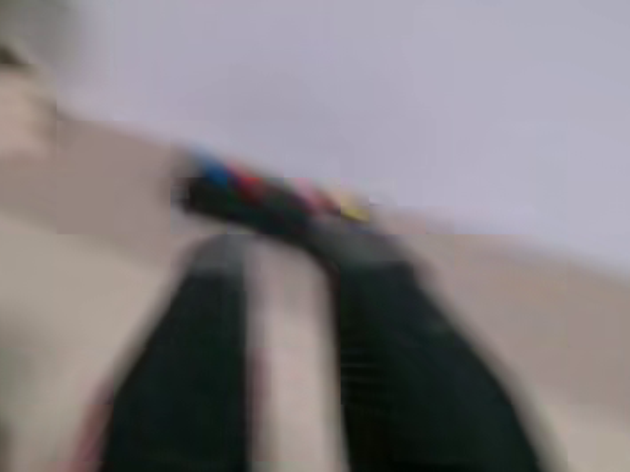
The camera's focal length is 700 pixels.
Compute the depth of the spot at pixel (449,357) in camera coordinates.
around 0.069 m
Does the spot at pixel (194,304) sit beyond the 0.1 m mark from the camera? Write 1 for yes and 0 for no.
0
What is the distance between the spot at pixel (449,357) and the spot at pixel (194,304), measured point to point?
around 0.026 m
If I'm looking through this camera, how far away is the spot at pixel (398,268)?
around 0.079 m
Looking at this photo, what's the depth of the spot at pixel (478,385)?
around 0.067 m
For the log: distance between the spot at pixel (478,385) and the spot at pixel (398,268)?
around 0.017 m
